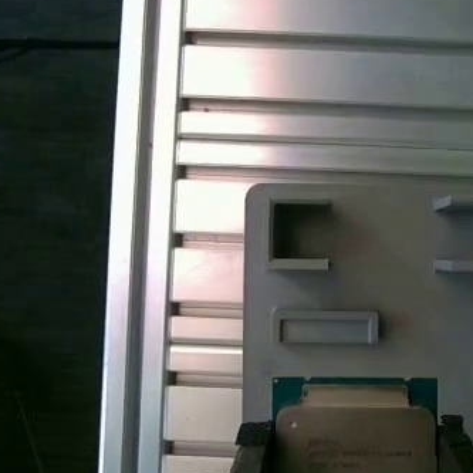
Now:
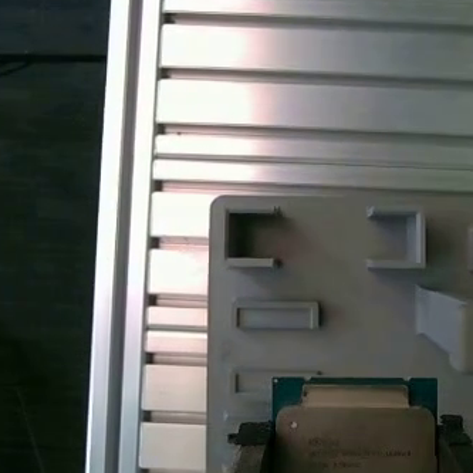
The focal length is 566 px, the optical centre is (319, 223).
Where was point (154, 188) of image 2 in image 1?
[177, 175]
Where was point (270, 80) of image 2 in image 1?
[316, 46]
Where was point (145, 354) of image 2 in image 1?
[167, 373]
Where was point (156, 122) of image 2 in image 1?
[180, 97]
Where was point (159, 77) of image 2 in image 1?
[184, 42]
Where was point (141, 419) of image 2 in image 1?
[163, 448]
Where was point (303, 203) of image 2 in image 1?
[357, 193]
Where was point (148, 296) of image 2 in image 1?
[170, 303]
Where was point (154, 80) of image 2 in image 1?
[177, 46]
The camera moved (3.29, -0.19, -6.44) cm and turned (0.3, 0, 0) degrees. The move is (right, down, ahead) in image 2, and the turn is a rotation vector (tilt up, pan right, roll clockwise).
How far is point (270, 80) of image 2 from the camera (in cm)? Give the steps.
Same point in image 1: (316, 46)
Lens distortion: small
Corrected for the turn = (316, 46) rotated by (-0.3, 0, 0) degrees = (316, 49)
Disparity in x = 316 - 270 = 46 px
Pixels from centre = 316 - 319 = -3 px
Depth = (focal length × move right - pixels from centre × move ahead) / disparity = (566 × 3.29 - (-3) × (-6.44)) / 46 = (1862.14 - 19.32) / 46 = 1842.82 / 46 = 40.1 cm
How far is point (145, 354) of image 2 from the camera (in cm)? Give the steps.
Same point in image 1: (167, 373)
Lens distortion: small
Corrected for the turn = (167, 373) rotated by (-0.3, 0, 0) degrees = (167, 376)
Disparity in x = 167 - 145 = 22 px
Pixels from centre = 167 - 319 = -152 px
Depth = (focal length × move right - pixels from centre × move ahead) / disparity = (566 × 3.29 - (-152) × (-6.44)) / 22 = (1862.14 - 978.88) / 22 = 883.26 / 22 = 40.1 cm
